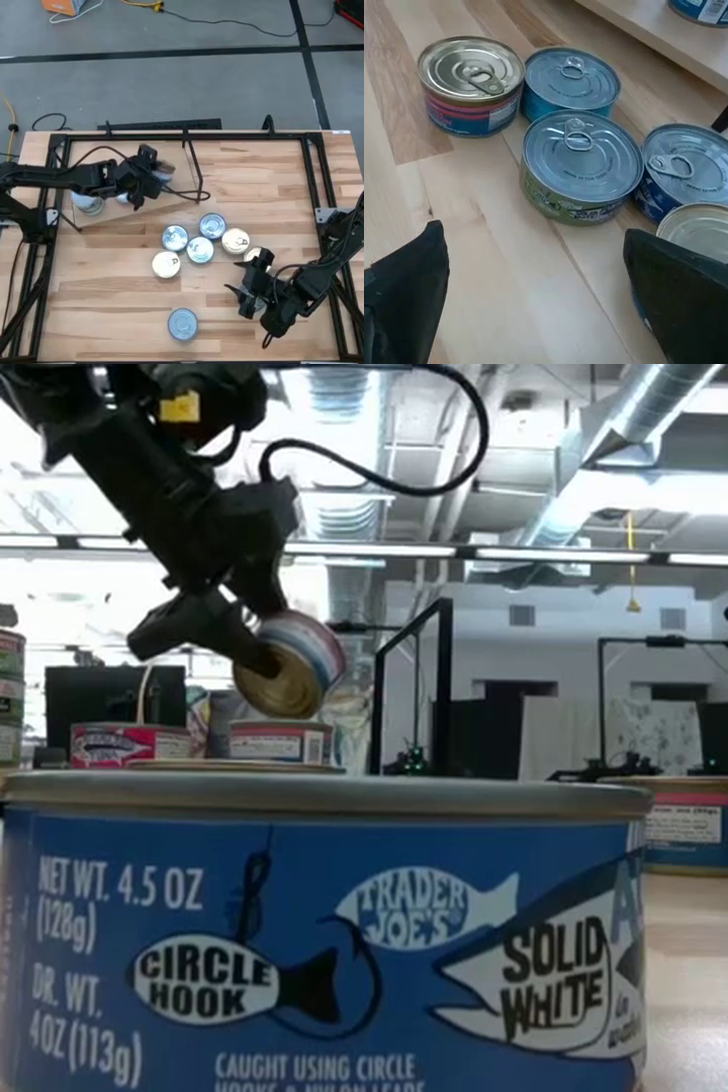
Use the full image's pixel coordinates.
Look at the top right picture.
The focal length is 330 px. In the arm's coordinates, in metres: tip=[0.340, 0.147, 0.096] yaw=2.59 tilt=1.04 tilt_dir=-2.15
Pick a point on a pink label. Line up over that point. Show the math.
Pink label: pixel (470, 116)
Going straight down, the gripper lands at: (520, 325)
Gap right in the image: about -0.039 m
Gap up in the image: about 0.142 m
Image right, in the arm's axes = (cos(yaw), sin(yaw)) = (cos(2.59), sin(2.59)) = (-0.852, 0.524)
Image up, in the arm's axes = (-sin(yaw), cos(yaw)) = (-0.524, -0.852)
Move = gap right * image right + gap up * image up = -0.039 * (-0.852, 0.524) + 0.142 * (-0.524, -0.852) = (-0.041, -0.141) m
New position = tip + move = (0.340, 0.147) + (-0.041, -0.141) = (0.299, 0.006) m
Distance to move = sqrt((-0.041)^2 + (-0.141)^2) = 0.147 m
Lined up already (within 0.02 m)? 0.147 >= 0.02, so no
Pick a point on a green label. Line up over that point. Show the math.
Green label: pixel (562, 207)
Going straight down, the gripper lands at: (520, 325)
Gap right in the image: about 0.026 m
Gap up in the image: about 0.068 m
Image right, in the arm's axes = (cos(yaw), sin(yaw)) = (cos(2.59), sin(2.59)) = (-0.852, 0.524)
Image up, in the arm's axes = (-sin(yaw), cos(yaw)) = (-0.524, -0.852)
Move = gap right * image right + gap up * image up = 0.026 * (-0.852, 0.524) + 0.068 * (-0.524, -0.852) = (-0.058, -0.044) m
New position = tip + move = (0.340, 0.147) + (-0.058, -0.044) = (0.282, 0.103) m
Distance to move = sqrt((-0.058)^2 + (-0.044)^2) = 0.073 m
Lined up already (within 0.02 m)? 0.073 >= 0.02, so no
